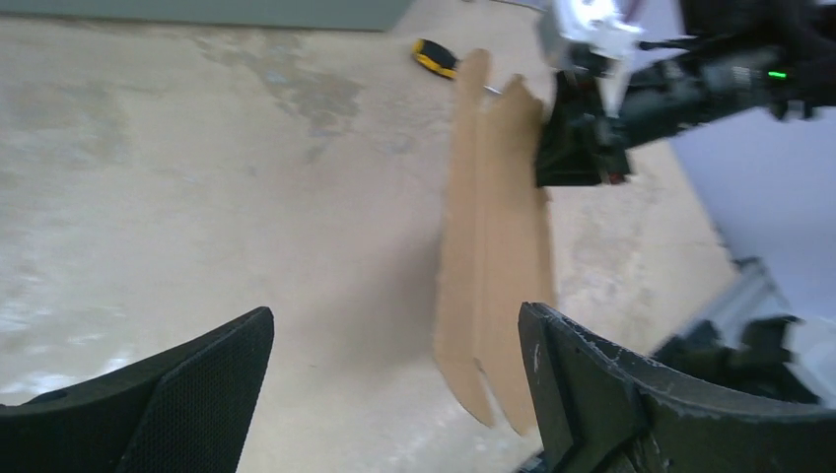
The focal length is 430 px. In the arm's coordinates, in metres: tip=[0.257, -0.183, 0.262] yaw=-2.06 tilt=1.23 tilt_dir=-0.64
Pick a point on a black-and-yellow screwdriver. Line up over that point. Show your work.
Black-and-yellow screwdriver: pixel (434, 56)
Where the gripper would land: (302, 361)
Error right in the image ≈ 0.112 m
Error up in the image ≈ 0.347 m
Image right, in the arm's axes = (cos(yaw), sin(yaw)) = (cos(-2.06), sin(-2.06)) = (-0.470, -0.883)
Image up, in the arm's axes = (-sin(yaw), cos(yaw)) = (0.883, -0.470)
Move = error right × image right + error up × image up = 0.112 × (-0.470, -0.883) + 0.347 × (0.883, -0.470) = (0.254, -0.262) m
Goal = tip + move = (0.257, -0.183) + (0.254, -0.262) = (0.511, -0.445) m
Length of the move = √(0.254² + (-0.262)²) = 0.365 m
Lined up already (within 0.02 m)? 0.365 ≥ 0.02, so no
